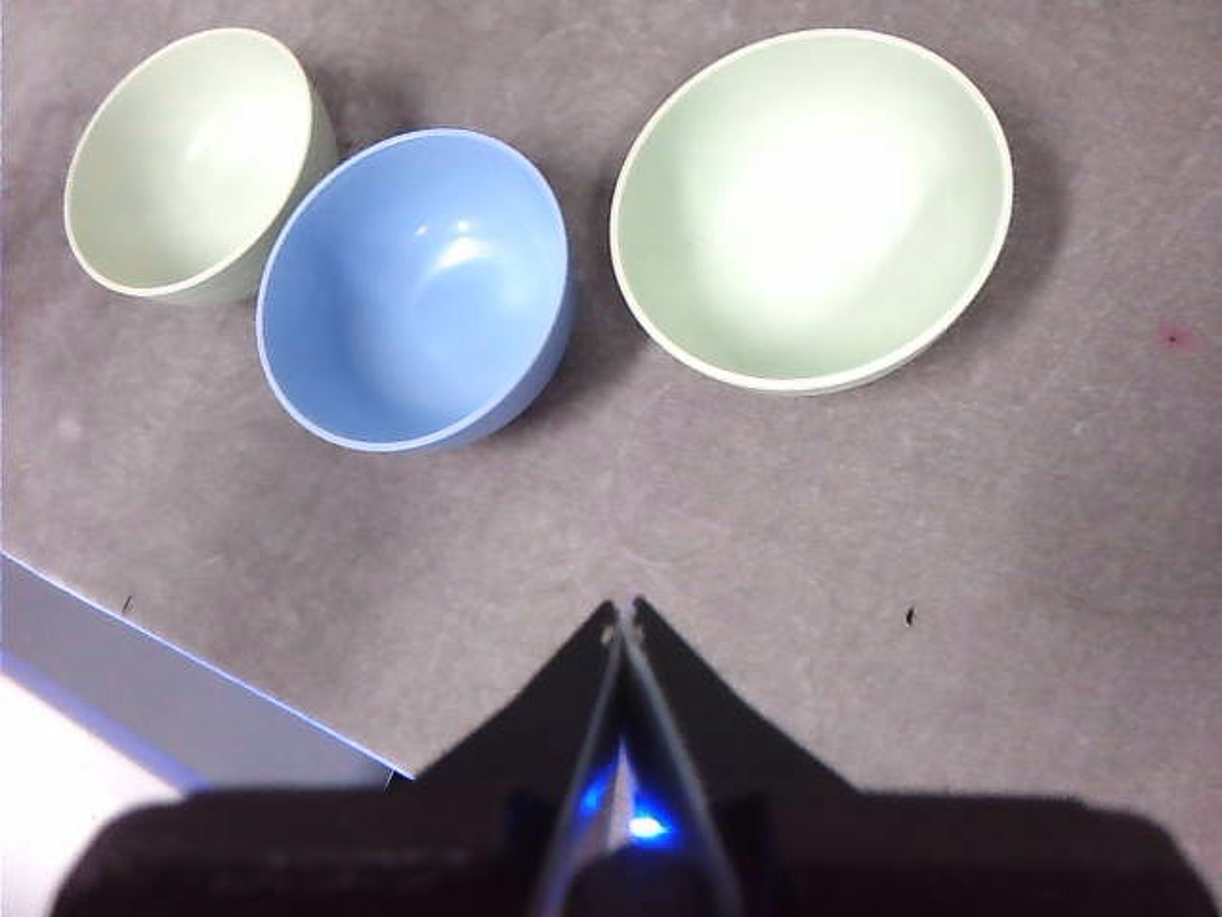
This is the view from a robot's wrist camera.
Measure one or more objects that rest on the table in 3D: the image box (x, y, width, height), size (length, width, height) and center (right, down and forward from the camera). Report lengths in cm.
1. light green bowl: [611, 31, 401, 363], [13.4, 13.4, 5.2], [7.4, -8.5, 32.6] cm
2. blue bowl: [256, 128, 317, 323], [14.0, 13.0, 5.4], [-7.5, -6.1, 36.8] cm

